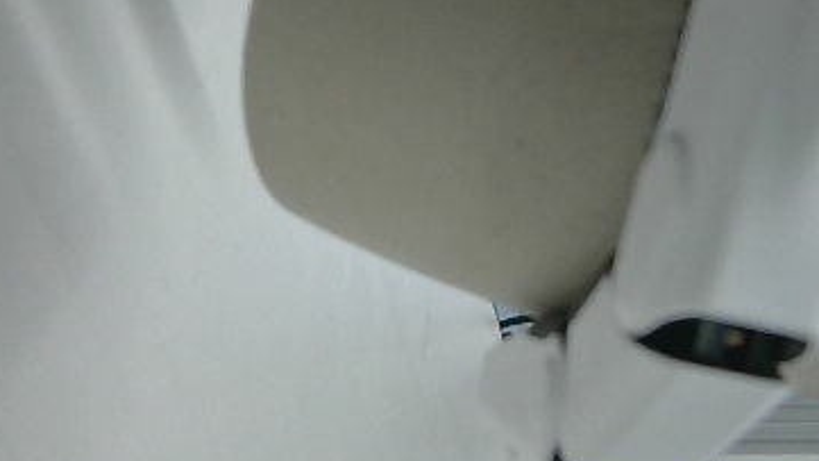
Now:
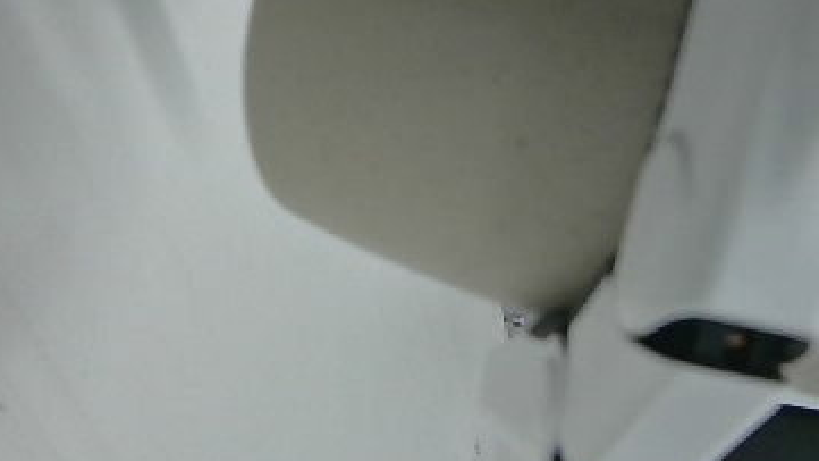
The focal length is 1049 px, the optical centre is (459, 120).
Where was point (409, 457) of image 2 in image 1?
out of view
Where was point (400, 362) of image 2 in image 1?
out of view
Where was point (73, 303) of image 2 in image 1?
[60, 431]
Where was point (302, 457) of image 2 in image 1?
out of view
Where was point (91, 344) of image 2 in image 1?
out of view
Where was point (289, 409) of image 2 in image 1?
out of view
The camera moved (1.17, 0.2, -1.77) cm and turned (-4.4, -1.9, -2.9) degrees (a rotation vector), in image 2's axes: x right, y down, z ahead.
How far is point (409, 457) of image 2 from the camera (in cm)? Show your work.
Same point in image 1: out of view, so can't triangulate
Estimated depth ~ 52.4 cm
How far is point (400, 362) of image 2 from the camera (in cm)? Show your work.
Same point in image 1: out of view, so can't triangulate
Estimated depth ~ 51.5 cm
